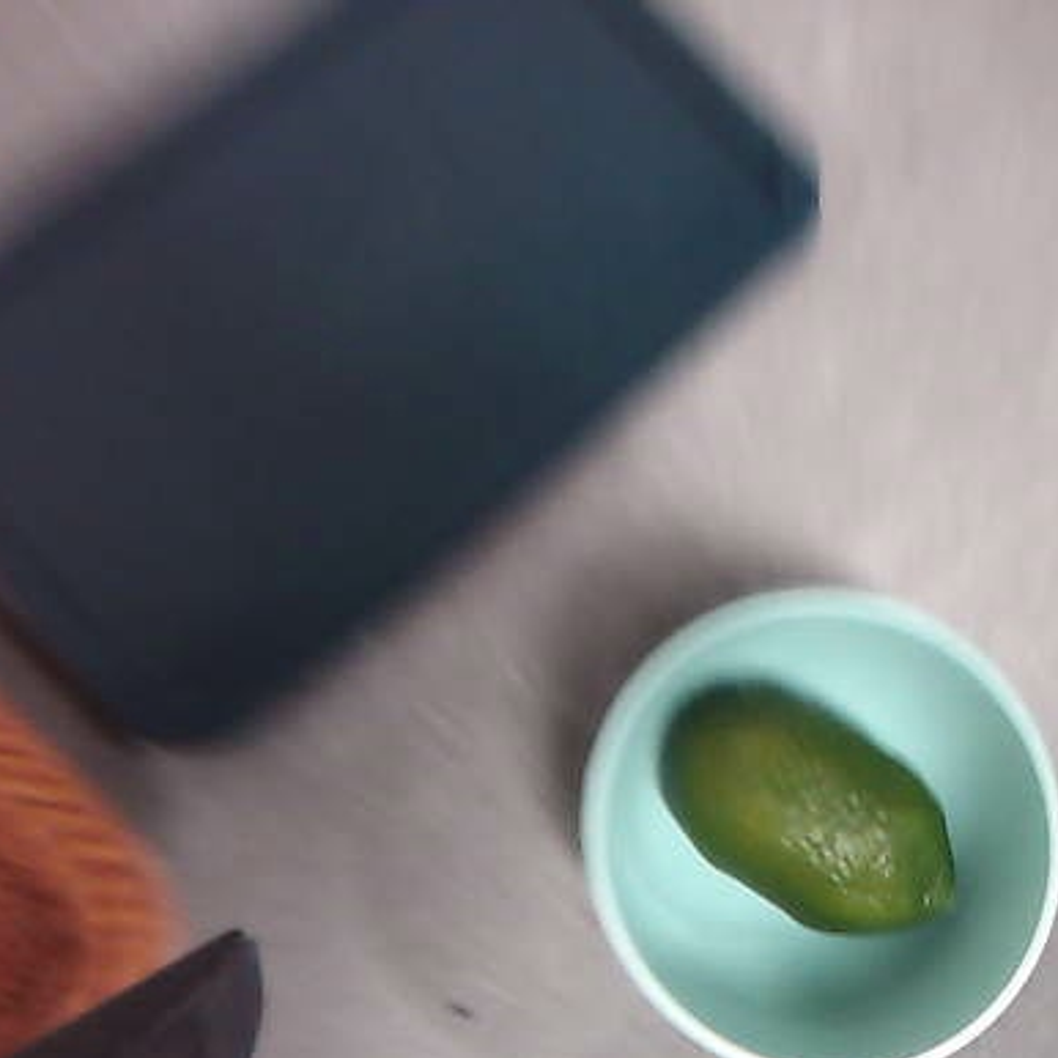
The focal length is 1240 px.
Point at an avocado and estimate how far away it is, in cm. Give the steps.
Position in the image: (790, 801)
Endpoints: (671, 719), (951, 908)
Size in the image = sqrt((951 - 671)**2 + (908 - 719)**2) = 338 px
Real size ~ 9.1 cm
Distance from the camera = focal length * real size / size in the image = 1240 * 9.1 / 338 = 33.4 cm
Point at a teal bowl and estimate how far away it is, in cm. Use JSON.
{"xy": [796, 1001], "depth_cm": 33.9}
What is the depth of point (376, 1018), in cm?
35.1
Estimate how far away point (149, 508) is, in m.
0.37
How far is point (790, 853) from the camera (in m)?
0.33
